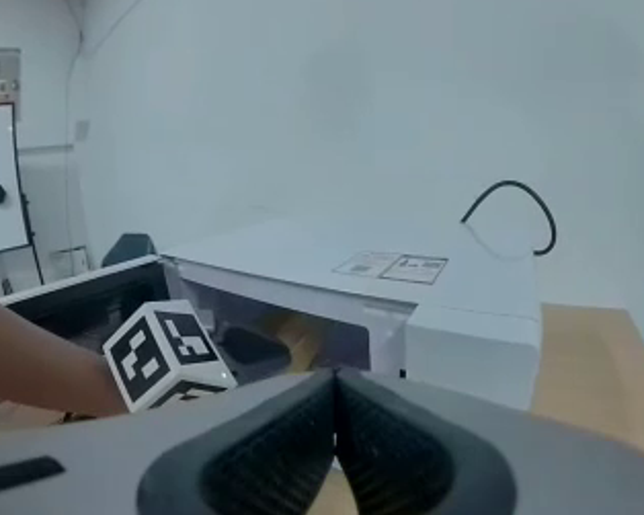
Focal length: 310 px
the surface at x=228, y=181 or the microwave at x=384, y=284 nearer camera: microwave at x=384, y=284
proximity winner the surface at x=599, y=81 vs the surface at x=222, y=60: surface at x=599, y=81
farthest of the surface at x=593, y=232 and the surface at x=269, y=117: surface at x=269, y=117
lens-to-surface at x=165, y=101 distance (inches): 46.2
